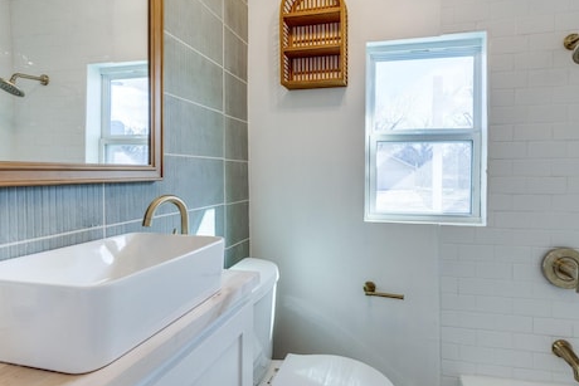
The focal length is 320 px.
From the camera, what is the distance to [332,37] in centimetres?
153

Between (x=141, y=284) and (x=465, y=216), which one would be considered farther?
(x=465, y=216)

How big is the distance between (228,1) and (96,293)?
1.46 metres

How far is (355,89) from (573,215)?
45.5 inches

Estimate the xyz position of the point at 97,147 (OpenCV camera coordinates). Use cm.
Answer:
(-51, -13, 92)

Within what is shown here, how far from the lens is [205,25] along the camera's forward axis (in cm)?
136

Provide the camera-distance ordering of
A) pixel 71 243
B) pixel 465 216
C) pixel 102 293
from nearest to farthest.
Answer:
1. pixel 102 293
2. pixel 71 243
3. pixel 465 216

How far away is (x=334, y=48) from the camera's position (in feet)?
4.96

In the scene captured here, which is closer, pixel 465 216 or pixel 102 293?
pixel 102 293

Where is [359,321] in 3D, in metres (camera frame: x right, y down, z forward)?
(0.37, 0.65, 1.65)

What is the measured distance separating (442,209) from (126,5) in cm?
158

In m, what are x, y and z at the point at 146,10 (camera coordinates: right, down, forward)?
(-0.45, -0.59, 1.05)

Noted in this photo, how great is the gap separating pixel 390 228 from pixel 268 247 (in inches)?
26.0

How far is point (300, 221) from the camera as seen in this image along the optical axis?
171cm

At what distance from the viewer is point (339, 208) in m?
1.64

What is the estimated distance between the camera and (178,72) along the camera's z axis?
1.20m

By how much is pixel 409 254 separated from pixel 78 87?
1438 mm

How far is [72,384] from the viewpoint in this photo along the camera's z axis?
0.52m

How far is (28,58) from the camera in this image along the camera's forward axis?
0.76 meters

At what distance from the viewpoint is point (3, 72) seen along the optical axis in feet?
2.35

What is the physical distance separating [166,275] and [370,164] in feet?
4.13

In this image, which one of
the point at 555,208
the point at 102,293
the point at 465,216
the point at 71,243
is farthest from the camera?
the point at 465,216
